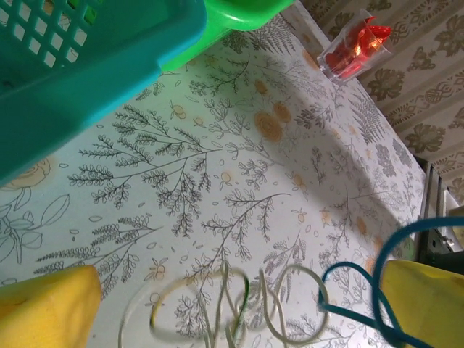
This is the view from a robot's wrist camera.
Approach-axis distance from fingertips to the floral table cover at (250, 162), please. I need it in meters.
0.173 meters
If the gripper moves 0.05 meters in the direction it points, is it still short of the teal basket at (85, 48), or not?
yes
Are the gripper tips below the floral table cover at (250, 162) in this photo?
yes
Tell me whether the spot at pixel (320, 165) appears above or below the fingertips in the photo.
above
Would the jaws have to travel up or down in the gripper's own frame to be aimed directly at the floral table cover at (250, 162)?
down
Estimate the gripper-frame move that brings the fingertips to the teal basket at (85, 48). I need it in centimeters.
8.4 centimeters left, 6.7 centimeters up and 9.9 centimeters forward
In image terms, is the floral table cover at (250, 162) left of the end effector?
no
